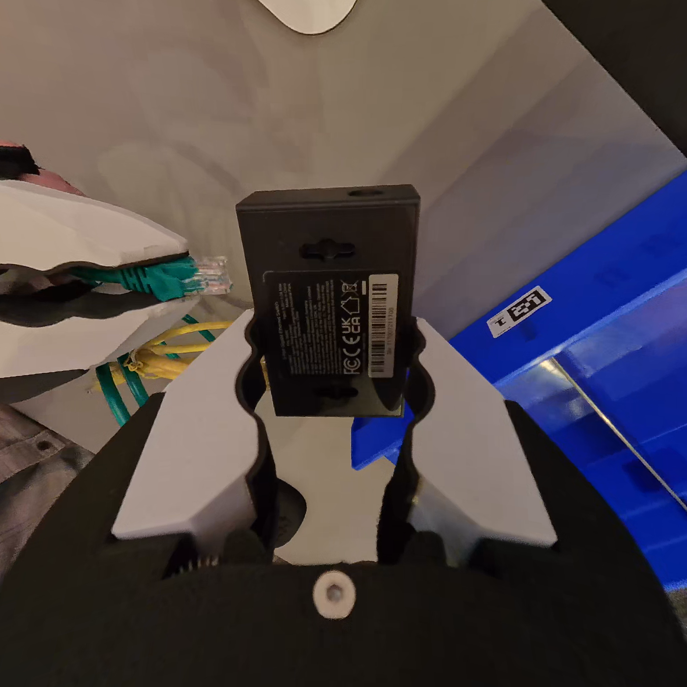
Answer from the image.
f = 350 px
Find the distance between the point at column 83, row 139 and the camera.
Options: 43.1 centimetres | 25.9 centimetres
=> 25.9 centimetres
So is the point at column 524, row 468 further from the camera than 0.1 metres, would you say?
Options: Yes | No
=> No
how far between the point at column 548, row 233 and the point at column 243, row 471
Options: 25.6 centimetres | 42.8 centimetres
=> 25.6 centimetres
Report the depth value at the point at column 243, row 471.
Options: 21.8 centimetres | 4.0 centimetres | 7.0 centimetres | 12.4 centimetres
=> 7.0 centimetres
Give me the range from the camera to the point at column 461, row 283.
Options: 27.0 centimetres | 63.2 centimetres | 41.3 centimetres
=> 27.0 centimetres
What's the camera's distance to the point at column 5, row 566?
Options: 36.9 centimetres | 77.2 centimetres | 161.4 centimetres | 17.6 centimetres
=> 36.9 centimetres
